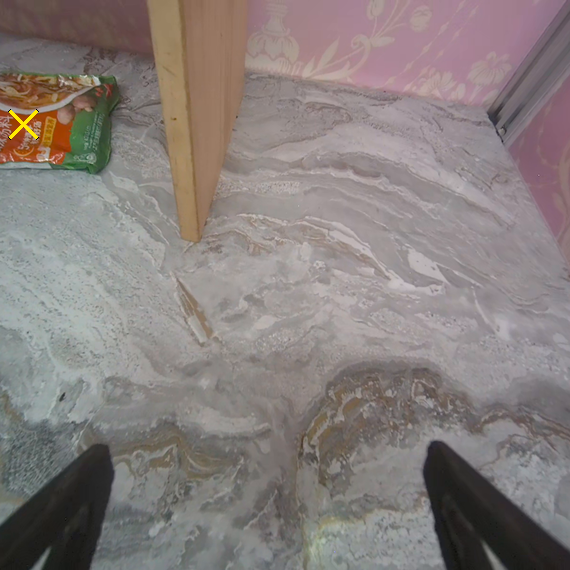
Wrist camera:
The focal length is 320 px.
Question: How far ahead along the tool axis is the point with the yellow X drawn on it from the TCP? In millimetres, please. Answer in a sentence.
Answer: The point with the yellow X drawn on it: 236 millimetres.

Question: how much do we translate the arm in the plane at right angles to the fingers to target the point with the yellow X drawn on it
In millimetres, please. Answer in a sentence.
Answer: Jog 200 millimetres to the left and 74 millimetres up.

